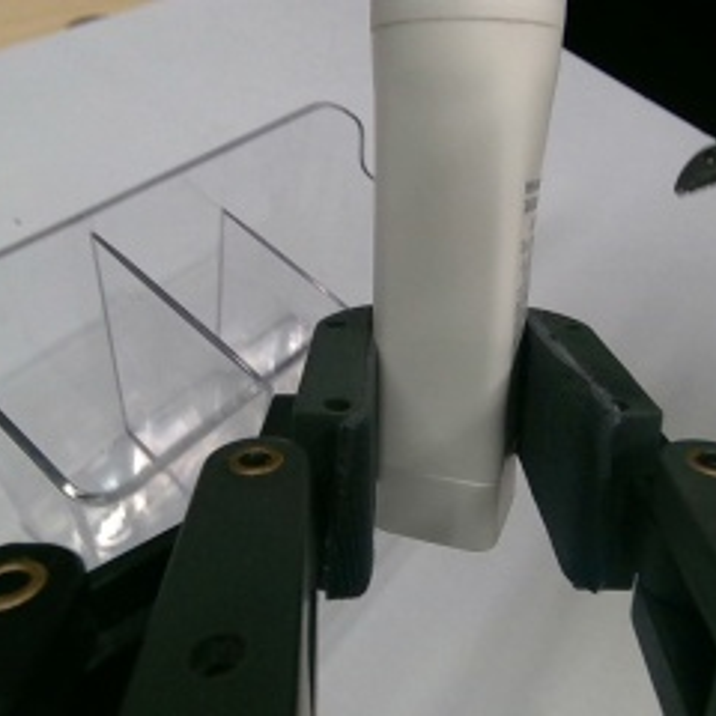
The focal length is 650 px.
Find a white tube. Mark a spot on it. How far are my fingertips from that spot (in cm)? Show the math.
Where the fingertips would meet: pixel (461, 395), depth ≈ 11.2 cm
White tube: pixel (466, 52), depth ≈ 8.2 cm
Ahead = object depth - fingertip depth = 8.2 - 11.2 = -3.0 cm
Right of the fingertips ≈ -0.2 cm
Down from the fingertips ≈ -4.5 cm
Distance = sqrt(ahead^2 + right^2 + down^2) = sqrt((-3.0)^2 + (-0.2)^2 + (-4.5)^2) = 5.4 cm
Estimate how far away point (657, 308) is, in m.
0.336
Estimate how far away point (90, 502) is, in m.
0.111
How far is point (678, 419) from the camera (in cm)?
29.2
